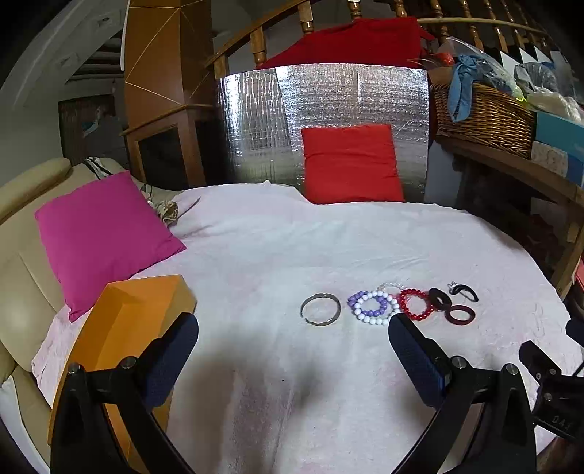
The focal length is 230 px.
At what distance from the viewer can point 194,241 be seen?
0.62 meters

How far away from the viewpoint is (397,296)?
33.0cm

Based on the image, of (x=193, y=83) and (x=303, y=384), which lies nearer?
(x=303, y=384)

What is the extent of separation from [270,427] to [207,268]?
1.172 feet

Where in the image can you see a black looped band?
[464,290]

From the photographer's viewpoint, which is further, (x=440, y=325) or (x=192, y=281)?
(x=192, y=281)

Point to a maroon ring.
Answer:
(460, 315)

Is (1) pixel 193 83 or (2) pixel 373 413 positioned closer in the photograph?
(2) pixel 373 413

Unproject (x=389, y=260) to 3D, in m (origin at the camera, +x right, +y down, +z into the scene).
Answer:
(0.196, 0.021, 0.414)

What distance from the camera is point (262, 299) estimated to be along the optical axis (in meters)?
0.37

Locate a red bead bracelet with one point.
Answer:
(416, 309)

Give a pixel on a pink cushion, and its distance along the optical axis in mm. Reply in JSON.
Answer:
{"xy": [102, 237], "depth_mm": 414}

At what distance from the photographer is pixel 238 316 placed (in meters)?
0.34

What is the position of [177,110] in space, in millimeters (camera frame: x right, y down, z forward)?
(-479, -593, 725)

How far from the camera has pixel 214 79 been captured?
888 millimetres

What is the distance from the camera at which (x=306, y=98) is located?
840 mm

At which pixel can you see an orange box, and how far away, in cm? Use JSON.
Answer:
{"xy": [123, 328], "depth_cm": 31.3}

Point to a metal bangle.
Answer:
(320,308)

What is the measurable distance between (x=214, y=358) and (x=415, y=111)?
114.2 cm

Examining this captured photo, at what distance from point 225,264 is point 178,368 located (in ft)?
1.34

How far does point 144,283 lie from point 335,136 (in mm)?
884

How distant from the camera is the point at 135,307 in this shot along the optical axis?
0.36 m

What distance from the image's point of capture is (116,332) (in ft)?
1.00
